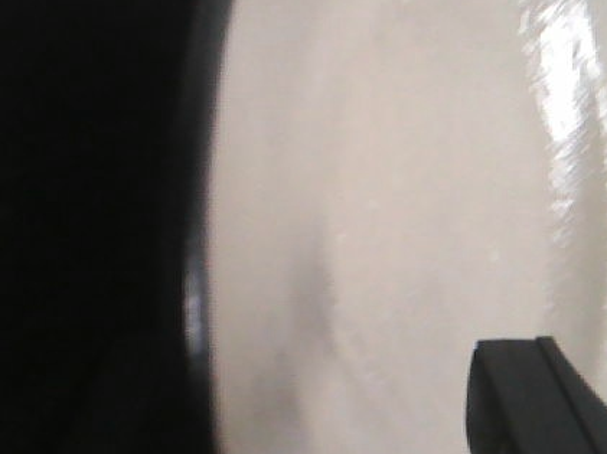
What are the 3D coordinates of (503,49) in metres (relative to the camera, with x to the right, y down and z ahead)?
(0.058, -0.051, 0.203)

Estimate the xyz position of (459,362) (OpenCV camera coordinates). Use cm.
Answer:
(4.2, 3.6, 19.1)

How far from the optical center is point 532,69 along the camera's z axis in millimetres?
215

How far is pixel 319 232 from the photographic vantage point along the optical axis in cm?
13.8

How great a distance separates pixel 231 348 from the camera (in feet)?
0.340

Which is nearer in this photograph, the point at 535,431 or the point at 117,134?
the point at 535,431

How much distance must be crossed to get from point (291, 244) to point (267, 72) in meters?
0.031

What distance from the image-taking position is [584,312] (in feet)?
0.769

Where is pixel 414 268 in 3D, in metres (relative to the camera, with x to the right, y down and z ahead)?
(0.027, 0.010, 0.173)

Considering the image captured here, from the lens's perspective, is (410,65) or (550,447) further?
(410,65)

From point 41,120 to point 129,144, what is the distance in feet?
0.081

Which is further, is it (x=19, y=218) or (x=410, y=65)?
(x=410, y=65)

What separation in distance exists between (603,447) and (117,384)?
0.062 m

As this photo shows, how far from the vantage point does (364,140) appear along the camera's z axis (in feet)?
0.505

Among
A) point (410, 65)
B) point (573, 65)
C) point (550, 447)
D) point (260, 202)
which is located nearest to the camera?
point (550, 447)

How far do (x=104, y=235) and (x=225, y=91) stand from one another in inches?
1.51

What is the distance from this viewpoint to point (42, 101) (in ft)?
0.449

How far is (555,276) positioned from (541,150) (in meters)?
0.042

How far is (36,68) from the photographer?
0.136 m

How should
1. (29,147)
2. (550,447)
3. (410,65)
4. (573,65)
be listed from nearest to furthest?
(550,447), (29,147), (410,65), (573,65)

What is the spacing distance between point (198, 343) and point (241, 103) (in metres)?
0.038

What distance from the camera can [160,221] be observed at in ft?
0.381

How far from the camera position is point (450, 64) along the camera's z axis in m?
0.183
